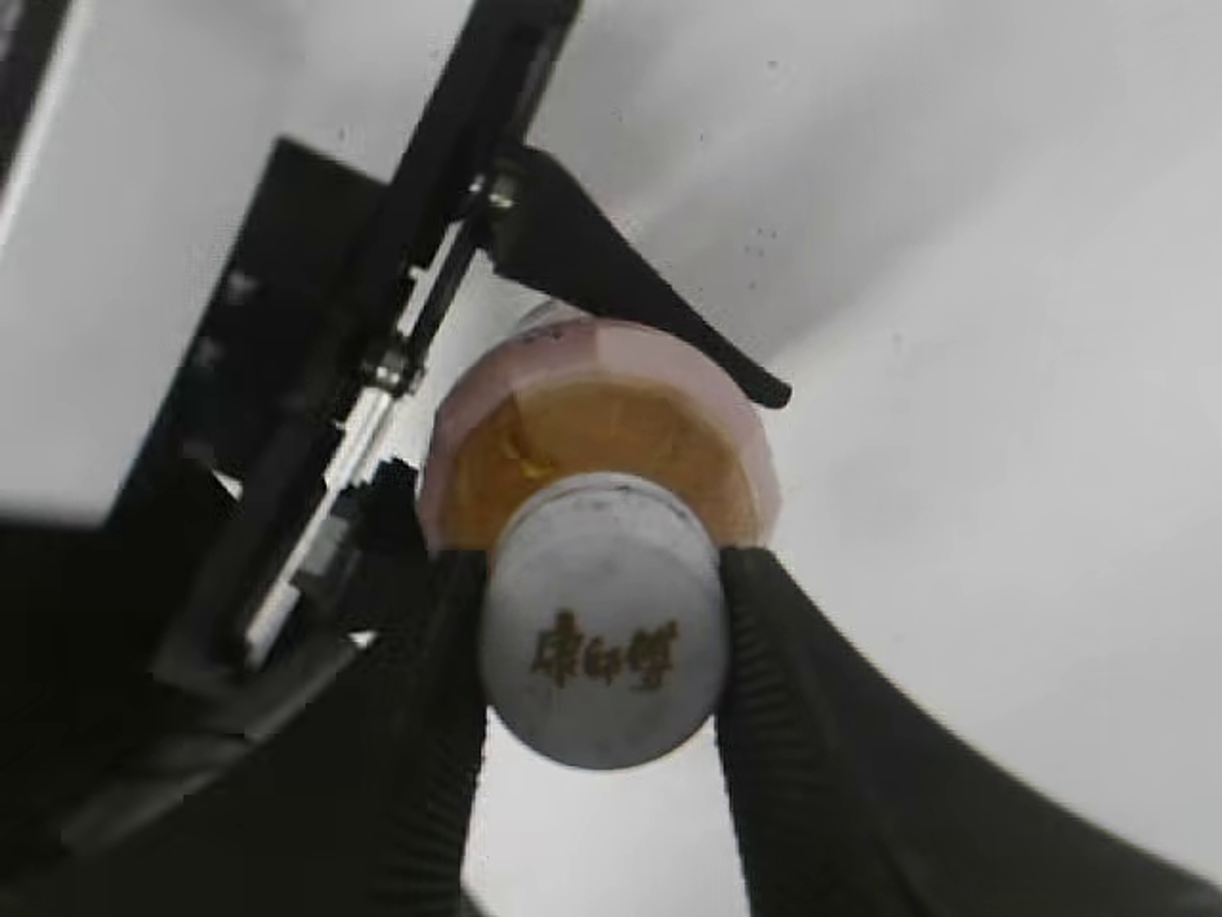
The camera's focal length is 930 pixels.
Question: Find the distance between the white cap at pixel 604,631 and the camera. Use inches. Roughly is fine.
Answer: Around 4in.

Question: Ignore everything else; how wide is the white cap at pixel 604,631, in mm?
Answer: 26mm or so.

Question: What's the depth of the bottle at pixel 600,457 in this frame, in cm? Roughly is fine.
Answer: About 14cm from the camera.

